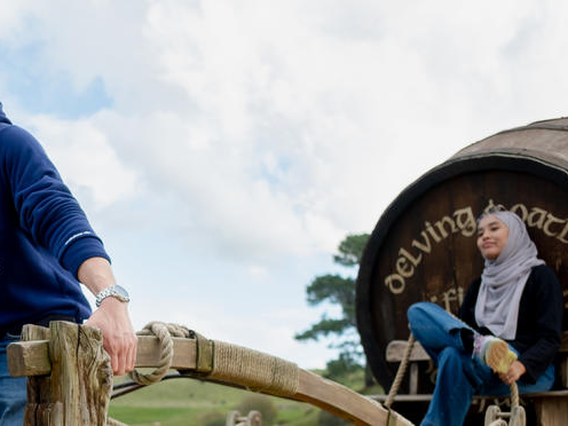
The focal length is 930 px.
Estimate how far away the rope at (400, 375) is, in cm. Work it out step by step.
Opposite edges: (413, 336), (389, 407)
Actual span ≈ 35.7 cm
Apparent span = √((413 − 389)² + (407 − 336)²) = 75 px
Depth = focal length × actual span / apparent span = 930 × 35.7 / 75 = 442.7 cm
